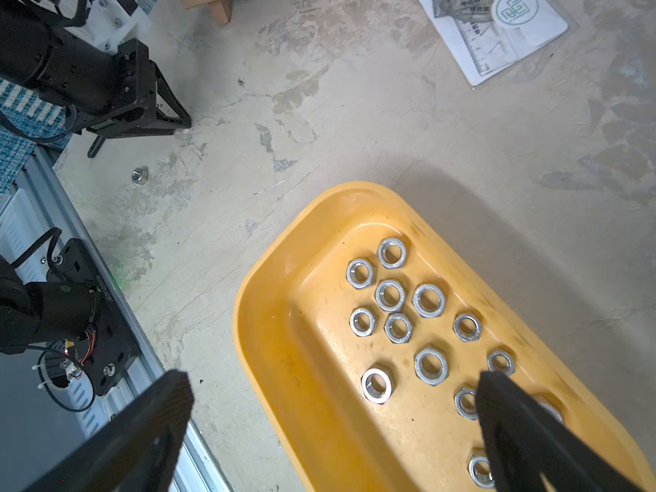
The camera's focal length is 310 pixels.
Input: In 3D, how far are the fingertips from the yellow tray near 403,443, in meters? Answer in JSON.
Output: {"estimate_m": 0.190}
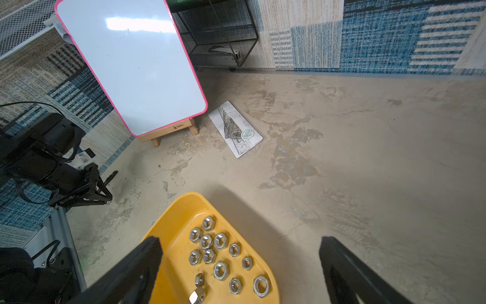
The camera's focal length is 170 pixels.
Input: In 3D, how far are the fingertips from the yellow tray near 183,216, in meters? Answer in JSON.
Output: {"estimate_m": 0.299}
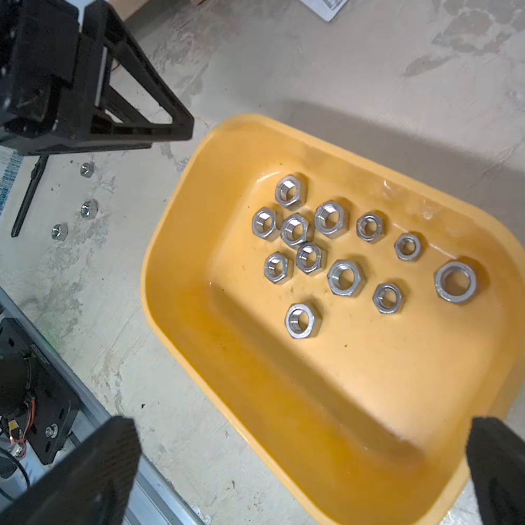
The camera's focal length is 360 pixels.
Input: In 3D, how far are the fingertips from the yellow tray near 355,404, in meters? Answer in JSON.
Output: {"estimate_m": 0.160}
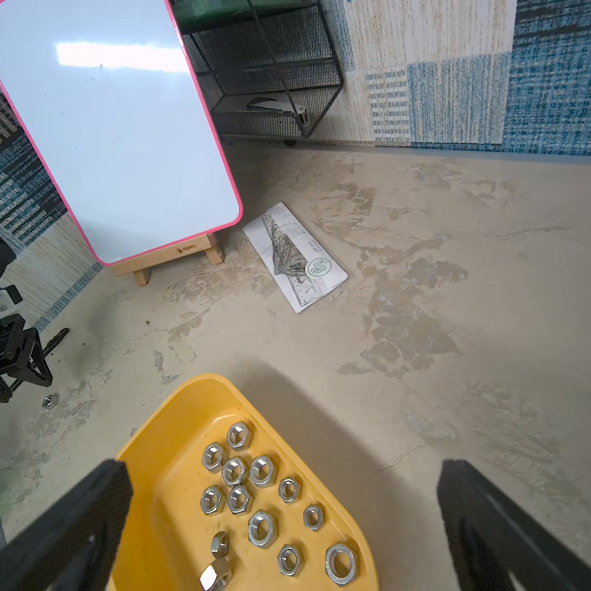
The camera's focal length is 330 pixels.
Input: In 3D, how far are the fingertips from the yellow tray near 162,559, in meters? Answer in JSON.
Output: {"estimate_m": 0.303}
